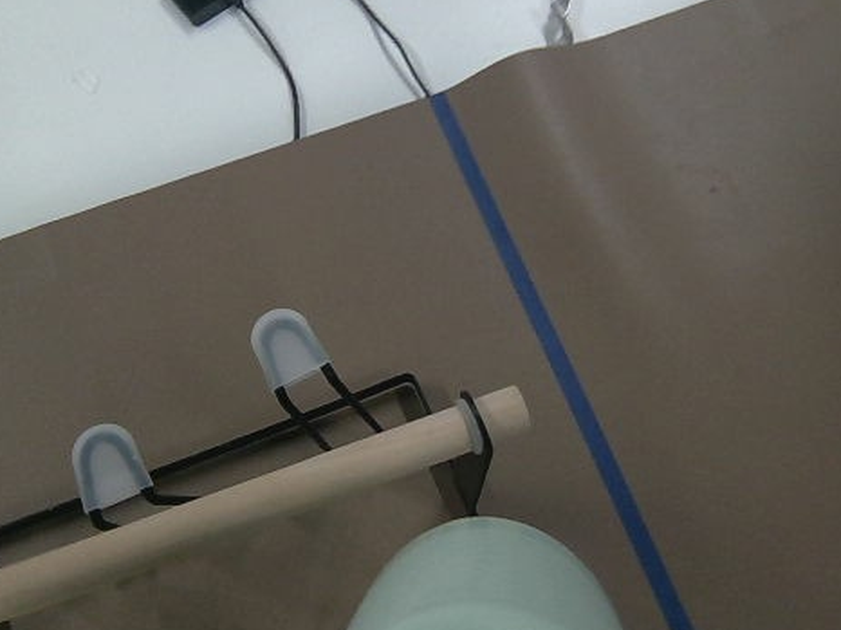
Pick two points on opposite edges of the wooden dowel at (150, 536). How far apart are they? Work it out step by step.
Real size ≈ 1.2 cm
Edges: (144, 519), (159, 562)
Size in the image = √((159 − 144)² + (562 − 519)²) = 46 px
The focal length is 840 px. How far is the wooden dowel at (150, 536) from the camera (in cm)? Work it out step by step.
Depth = focal length × real size ÷ size in the image = 840 × 1.2 ÷ 46 = 21.9 cm
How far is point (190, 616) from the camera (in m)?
0.387
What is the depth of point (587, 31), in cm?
63.1
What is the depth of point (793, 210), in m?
0.458
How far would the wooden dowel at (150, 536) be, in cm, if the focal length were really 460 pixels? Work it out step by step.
Depth = focal length × real size ÷ size in the image = 460 × 1.2 ÷ 46 = 12.0 cm
